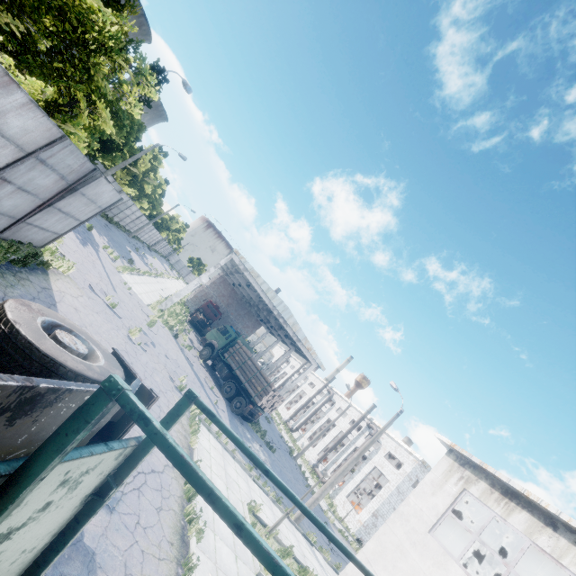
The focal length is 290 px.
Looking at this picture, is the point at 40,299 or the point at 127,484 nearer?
the point at 127,484

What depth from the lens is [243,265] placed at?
25859mm

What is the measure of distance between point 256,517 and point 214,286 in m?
36.4

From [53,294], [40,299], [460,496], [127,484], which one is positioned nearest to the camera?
[127,484]

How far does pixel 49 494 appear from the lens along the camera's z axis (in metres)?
2.12

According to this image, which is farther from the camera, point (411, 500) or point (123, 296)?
point (123, 296)

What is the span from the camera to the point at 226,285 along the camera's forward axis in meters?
45.8

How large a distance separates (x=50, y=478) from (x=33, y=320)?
1342 mm

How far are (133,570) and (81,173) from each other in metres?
10.5

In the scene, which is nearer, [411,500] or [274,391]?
[411,500]

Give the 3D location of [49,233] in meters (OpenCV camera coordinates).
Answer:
(-9.16, -2.09, 11.08)

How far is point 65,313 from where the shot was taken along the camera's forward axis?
31.7 ft

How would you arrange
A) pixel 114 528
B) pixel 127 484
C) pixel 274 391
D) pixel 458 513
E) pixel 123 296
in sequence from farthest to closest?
pixel 274 391, pixel 123 296, pixel 458 513, pixel 127 484, pixel 114 528

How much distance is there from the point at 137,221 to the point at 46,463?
165ft

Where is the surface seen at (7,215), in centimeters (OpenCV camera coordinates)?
(-836, -216, 859)

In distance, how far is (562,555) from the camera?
8008 millimetres

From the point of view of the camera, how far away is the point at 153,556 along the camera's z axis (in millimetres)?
5844

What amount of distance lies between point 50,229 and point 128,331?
17.7 ft

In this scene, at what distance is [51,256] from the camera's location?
37.6ft

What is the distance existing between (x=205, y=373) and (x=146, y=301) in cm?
735

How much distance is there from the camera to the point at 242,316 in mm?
46656

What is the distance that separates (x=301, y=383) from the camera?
6394cm

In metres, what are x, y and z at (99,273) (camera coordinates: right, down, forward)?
(-10.80, -0.85, 16.50)
